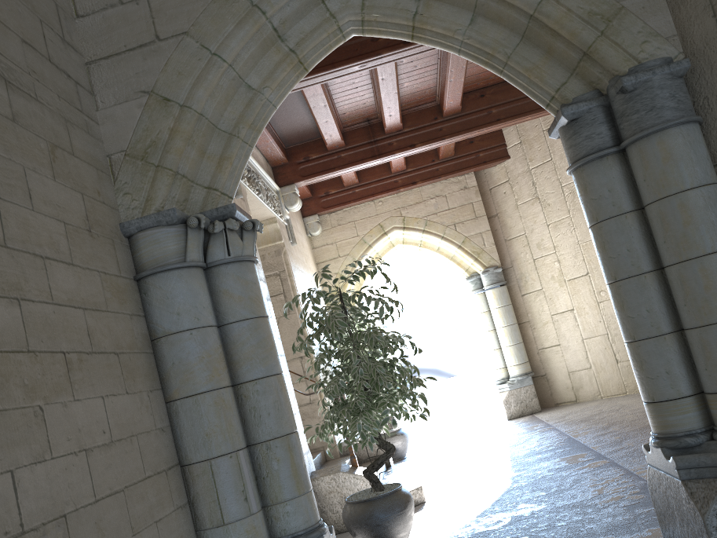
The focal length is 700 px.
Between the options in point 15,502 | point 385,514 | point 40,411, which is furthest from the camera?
point 385,514

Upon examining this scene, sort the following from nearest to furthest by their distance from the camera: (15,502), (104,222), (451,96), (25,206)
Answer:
(15,502)
(25,206)
(104,222)
(451,96)

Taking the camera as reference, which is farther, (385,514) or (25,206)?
(385,514)

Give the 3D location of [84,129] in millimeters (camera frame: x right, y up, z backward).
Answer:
(-976, 497, -2500)

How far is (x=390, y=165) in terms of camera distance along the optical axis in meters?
8.03

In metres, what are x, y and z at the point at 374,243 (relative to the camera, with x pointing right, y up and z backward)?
(0.20, 0.31, -8.39)

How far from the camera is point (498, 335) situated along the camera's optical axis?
8.20 m

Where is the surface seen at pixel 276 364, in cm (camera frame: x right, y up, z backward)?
(-32, -37, -271)

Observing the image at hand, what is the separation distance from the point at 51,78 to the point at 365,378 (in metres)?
2.10

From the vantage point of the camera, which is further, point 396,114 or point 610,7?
point 396,114

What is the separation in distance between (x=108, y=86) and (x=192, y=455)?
1418 mm

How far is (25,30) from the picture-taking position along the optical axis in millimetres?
2256

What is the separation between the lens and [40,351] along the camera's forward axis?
70.4 inches

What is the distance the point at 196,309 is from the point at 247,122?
779 mm

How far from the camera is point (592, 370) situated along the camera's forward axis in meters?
7.70

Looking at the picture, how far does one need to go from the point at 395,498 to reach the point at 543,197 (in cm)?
510

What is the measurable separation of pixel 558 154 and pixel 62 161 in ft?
21.1

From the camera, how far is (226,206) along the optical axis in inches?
106

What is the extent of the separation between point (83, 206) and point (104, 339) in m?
0.46

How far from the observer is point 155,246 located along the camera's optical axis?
2554 mm

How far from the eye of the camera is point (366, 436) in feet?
12.1

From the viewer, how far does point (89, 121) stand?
2.57 meters

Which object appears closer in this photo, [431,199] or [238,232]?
[238,232]
